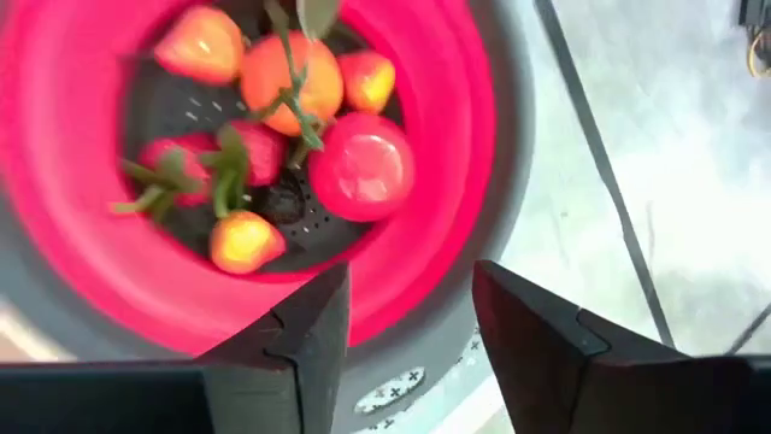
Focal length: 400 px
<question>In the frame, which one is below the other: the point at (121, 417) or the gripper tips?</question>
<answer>The point at (121, 417).</answer>
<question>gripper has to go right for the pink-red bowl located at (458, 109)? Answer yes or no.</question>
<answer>Yes.</answer>
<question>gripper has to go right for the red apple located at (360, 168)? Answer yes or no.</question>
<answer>No.</answer>
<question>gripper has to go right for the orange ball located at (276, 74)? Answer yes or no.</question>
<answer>No.</answer>
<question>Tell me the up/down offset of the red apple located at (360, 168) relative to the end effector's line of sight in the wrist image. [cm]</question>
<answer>1.1 centimeters up.</answer>
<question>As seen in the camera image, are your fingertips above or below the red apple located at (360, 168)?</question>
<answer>Below.</answer>
